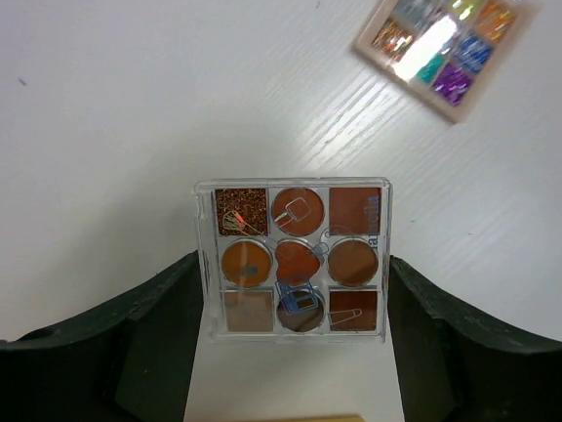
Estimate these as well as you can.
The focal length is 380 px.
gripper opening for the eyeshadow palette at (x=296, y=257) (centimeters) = 7
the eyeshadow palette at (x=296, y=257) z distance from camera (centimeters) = 13
